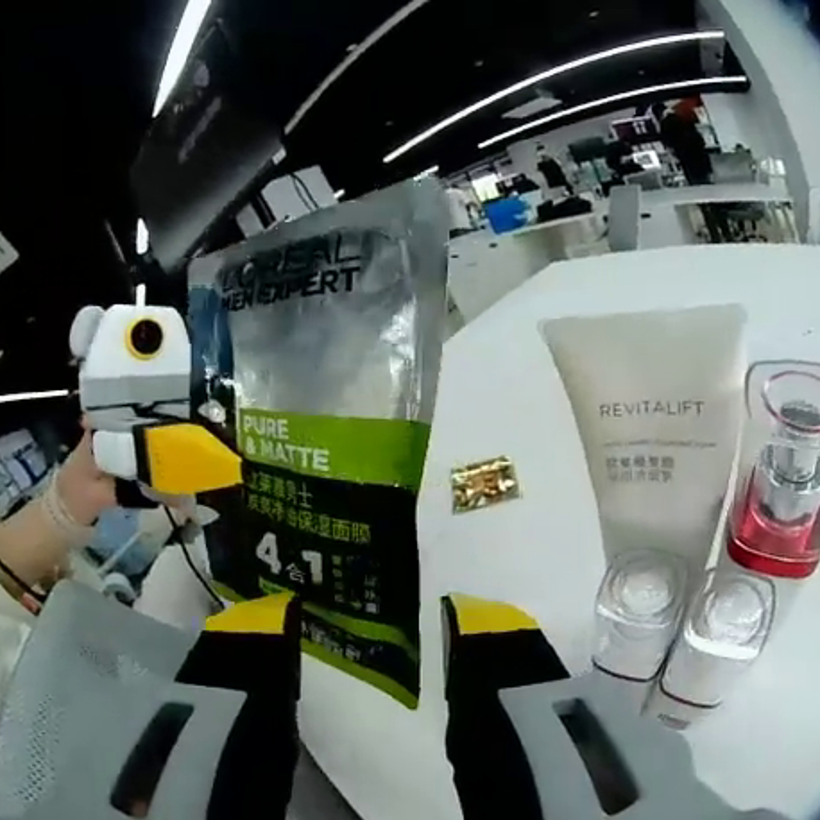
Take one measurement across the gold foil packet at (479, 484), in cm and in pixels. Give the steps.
Actual size ≈ 6.2 cm
Opposite edges: (452, 491), (515, 476)
Size in pixels = √((515 - 452)² + (491 - 476)²) = 65 px
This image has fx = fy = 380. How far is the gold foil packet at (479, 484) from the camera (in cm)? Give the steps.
Distance = focal length × actual size / size in pixels = 380 × 6.2 / 65 = 36.2 cm
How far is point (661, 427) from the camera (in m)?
0.083
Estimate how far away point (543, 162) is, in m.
3.621
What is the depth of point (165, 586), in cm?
56.8
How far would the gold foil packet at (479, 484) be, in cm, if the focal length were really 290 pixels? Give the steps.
Distance = focal length × actual size / size in pixels = 290 × 6.2 / 65 = 27.7 cm
